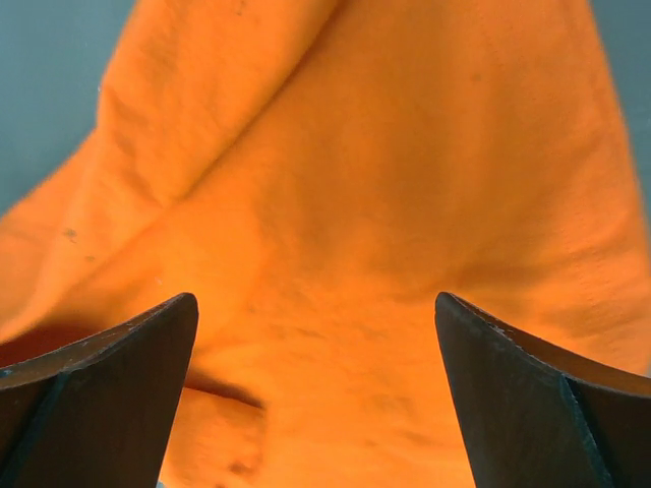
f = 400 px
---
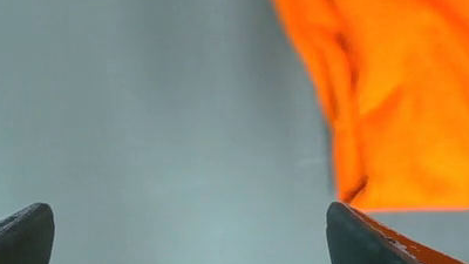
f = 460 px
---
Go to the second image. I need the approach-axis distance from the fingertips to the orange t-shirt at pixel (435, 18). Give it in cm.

9.5

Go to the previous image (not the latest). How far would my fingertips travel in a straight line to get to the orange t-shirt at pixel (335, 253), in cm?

3.3

